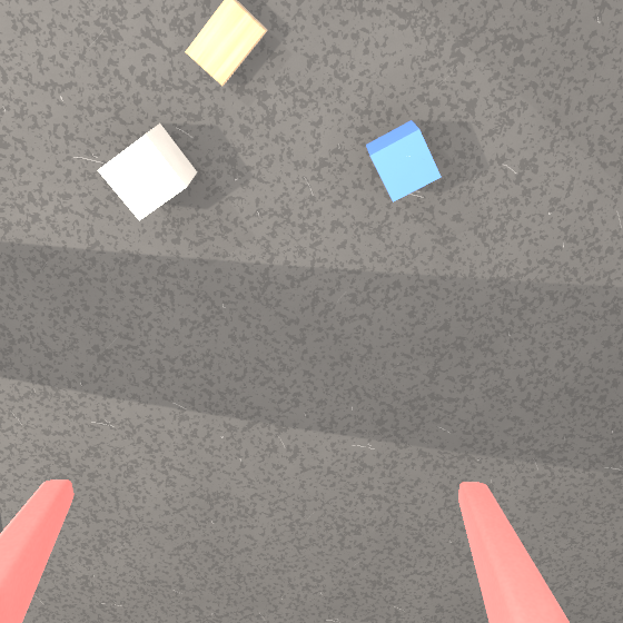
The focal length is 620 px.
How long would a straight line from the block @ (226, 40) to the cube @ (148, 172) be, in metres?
0.087 m
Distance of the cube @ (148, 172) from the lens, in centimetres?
36.0 cm
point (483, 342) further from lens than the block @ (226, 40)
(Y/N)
Y
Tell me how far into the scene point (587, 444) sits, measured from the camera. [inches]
19.4 in
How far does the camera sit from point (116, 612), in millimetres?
581 mm
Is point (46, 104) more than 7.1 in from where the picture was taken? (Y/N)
Y
